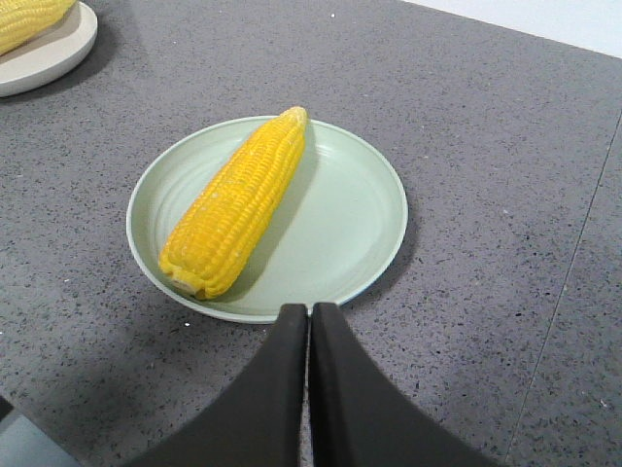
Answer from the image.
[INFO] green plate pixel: 351,215
